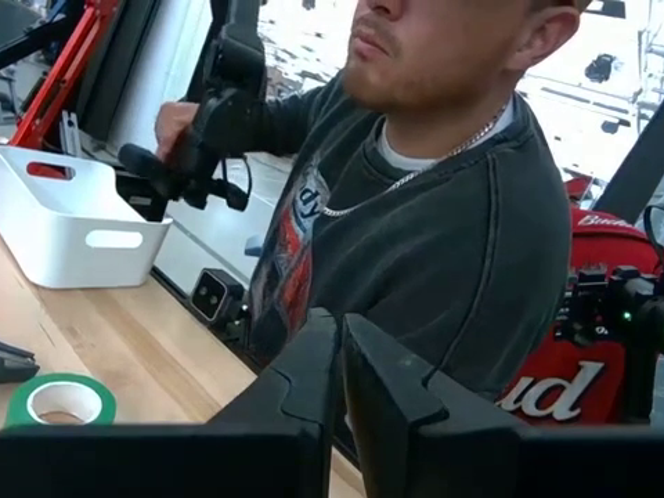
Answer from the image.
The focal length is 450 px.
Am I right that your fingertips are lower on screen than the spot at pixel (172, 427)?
no

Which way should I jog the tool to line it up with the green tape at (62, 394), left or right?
left

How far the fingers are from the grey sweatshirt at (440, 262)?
0.283 m

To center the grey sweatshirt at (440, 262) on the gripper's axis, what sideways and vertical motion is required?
0.106 m right / 0.078 m down

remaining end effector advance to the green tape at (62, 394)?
0.151 m

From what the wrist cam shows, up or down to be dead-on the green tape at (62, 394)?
down

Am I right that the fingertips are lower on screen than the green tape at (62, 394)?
no

